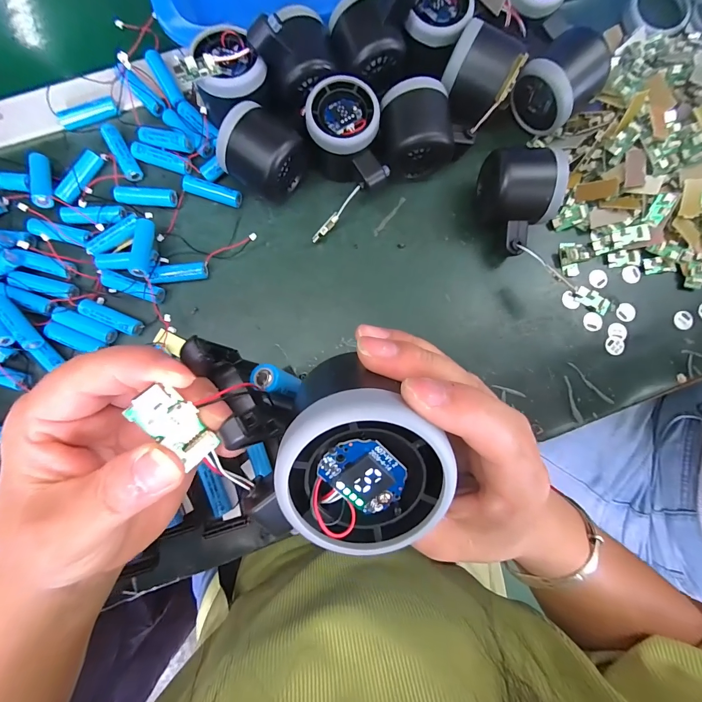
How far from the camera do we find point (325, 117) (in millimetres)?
272

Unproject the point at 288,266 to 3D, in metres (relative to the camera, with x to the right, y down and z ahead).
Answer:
(-0.057, -0.077, 0.315)

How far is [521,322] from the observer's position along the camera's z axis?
1.024 ft

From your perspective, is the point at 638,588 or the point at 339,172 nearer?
the point at 638,588

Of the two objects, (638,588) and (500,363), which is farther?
(500,363)

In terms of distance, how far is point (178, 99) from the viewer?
30.7 centimetres

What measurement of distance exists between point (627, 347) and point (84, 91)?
53.7 centimetres

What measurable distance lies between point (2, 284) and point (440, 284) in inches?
14.58

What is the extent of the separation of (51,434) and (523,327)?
32.7 centimetres

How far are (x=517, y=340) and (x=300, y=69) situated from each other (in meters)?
0.288

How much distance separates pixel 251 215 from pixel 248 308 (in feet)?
0.276

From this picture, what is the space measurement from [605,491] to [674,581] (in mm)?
137

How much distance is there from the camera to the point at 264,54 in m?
0.269

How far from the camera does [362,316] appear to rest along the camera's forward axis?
312mm

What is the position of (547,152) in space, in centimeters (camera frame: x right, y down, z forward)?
(15.3, -15.4, 26.9)

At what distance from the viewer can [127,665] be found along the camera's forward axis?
55.9 cm

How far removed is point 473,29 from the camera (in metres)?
0.271

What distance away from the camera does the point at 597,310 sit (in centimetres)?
31.3

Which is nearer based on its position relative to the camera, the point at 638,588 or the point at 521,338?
the point at 638,588

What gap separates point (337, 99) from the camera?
0.896 feet

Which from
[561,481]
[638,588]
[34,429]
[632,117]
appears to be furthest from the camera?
[561,481]

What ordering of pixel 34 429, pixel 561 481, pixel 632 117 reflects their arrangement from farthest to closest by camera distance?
pixel 561 481
pixel 632 117
pixel 34 429

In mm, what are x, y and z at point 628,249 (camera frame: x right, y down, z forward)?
(252, -92, 314)
